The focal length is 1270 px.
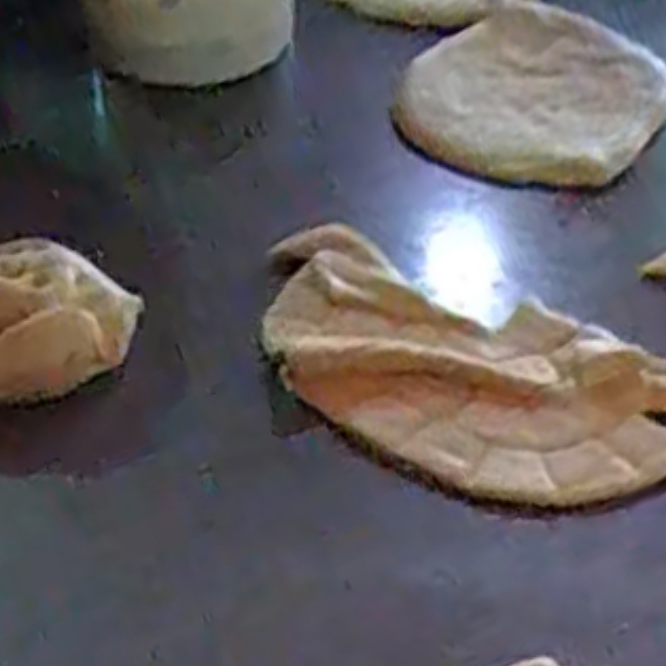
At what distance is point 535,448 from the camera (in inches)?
34.57

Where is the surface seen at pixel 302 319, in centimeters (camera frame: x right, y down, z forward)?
(-2.4, -1.0, 96.9)

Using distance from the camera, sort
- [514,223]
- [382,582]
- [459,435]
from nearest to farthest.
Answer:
[382,582], [459,435], [514,223]

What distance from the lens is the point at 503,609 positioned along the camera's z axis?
0.767 m

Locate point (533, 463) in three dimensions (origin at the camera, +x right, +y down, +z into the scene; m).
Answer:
(0.136, 0.089, 0.868)

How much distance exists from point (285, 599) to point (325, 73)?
0.673 metres

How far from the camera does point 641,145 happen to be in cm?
116.1

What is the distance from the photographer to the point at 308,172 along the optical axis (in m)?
1.264

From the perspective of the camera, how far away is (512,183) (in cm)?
115.5

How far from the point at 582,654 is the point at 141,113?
756mm

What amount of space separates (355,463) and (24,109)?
1.972 feet

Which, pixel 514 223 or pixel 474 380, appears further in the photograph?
pixel 514 223

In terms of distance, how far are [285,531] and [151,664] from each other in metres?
0.125

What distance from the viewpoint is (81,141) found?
129.5 centimetres

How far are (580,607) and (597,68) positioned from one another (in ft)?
2.112

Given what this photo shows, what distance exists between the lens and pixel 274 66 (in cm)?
129.4

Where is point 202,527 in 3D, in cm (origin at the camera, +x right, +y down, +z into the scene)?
(-8.6, 12.7, 83.1)

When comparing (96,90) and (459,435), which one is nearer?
(459,435)

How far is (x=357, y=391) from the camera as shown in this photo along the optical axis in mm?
912

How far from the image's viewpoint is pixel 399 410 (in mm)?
902

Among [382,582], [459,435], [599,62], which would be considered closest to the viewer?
[382,582]

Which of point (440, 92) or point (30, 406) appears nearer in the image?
point (30, 406)

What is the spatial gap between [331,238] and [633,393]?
27.5 cm
